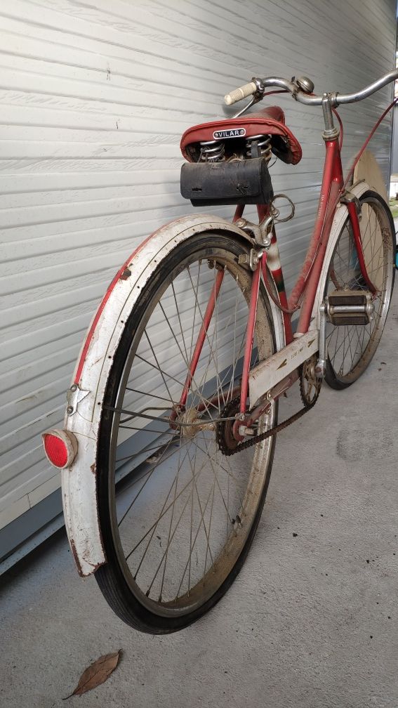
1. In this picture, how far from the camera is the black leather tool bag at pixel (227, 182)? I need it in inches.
53.6 in
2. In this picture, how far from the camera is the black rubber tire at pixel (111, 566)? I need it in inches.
44.2 in
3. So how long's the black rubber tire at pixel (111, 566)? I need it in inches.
23.8 in
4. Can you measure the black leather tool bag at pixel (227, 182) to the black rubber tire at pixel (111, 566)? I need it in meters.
0.709 m
